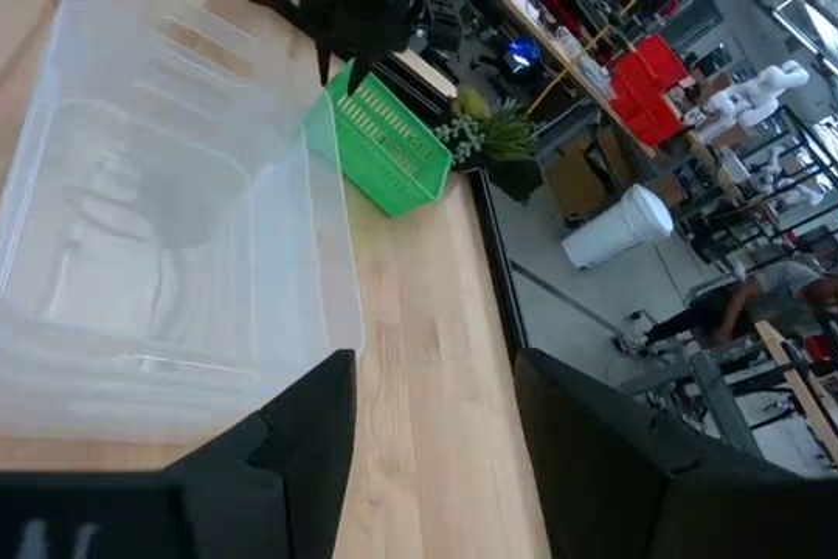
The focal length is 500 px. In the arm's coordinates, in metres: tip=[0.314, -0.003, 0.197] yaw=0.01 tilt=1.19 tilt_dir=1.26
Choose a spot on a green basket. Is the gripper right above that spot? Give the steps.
Green basket: pixel (390, 184)
Where the gripper would land: (137, 550)
Gap right in the image ~ 0.125 m
Gap up in the image ~ 0.335 m
Image right, in the arm's axes = (cos(yaw), sin(yaw)) = (cos(0.01), sin(0.01)) = (1.000, 0.010)
Image up, in the arm's axes = (-sin(yaw), cos(yaw)) = (-0.010, 1.000)
Move = gap right * image right + gap up * image up = 0.125 * (1.000, 0.010) + 0.335 * (-0.010, 1.000) = (0.122, 0.336) m
Goal = tip + move = (0.314, -0.003) + (0.122, 0.336) = (0.436, 0.333) m
Distance to move = sqrt(0.122**2 + 0.336**2) = 0.357 m
Lined up (within 0.02 m)? 0.357 >= 0.02, so no
